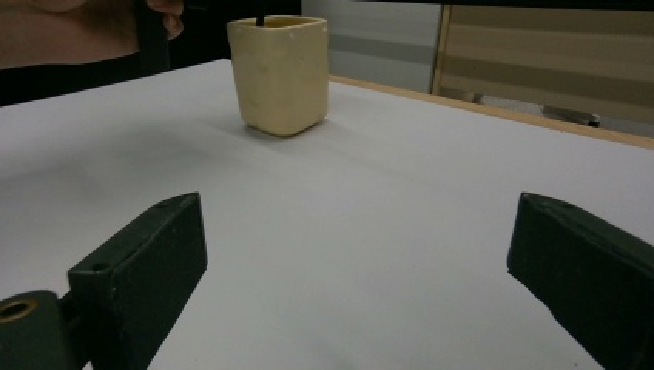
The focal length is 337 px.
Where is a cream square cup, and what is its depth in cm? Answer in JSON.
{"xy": [279, 72], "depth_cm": 31.6}
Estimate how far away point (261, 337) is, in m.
0.165
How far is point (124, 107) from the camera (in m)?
0.458
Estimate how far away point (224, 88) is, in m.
0.524
